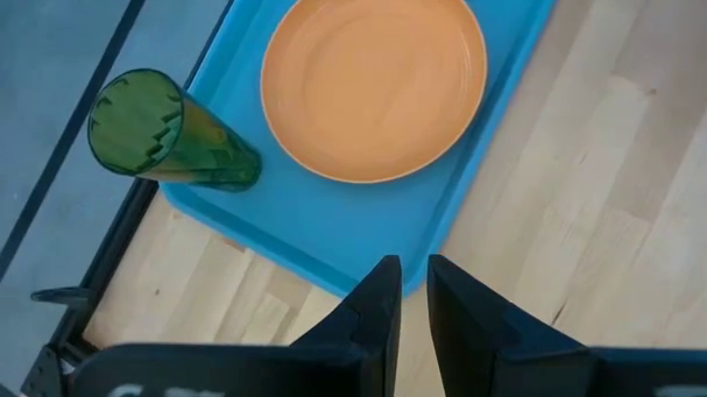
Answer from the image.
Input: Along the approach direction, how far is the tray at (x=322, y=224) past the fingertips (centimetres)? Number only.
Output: 29.7
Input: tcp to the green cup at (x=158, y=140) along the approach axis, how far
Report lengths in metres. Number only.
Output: 0.260
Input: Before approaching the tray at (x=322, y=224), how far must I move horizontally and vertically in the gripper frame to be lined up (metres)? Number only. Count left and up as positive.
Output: [0.072, -0.106]
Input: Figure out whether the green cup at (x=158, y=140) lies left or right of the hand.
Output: left
